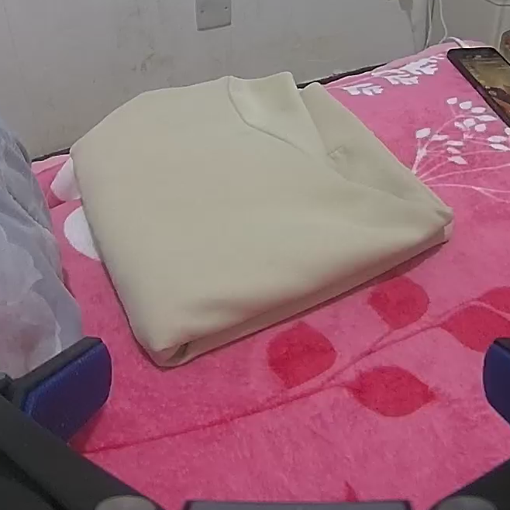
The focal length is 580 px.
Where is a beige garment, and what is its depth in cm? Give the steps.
Pixel: (238, 204)
Edge pixels: (101, 256), (374, 135)
Size in the image = sqrt((374 - 101)^2 + (256 - 135)^2) = 299 px
Real size ≈ 25.3 cm
Depth = focal length * real size / size in the image = 580 * 25.3 / 299 = 49.1 cm
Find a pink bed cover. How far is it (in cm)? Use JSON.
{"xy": [354, 400], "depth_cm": 37.9}
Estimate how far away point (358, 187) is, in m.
0.464
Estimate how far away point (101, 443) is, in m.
0.345
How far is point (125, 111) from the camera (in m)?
0.517
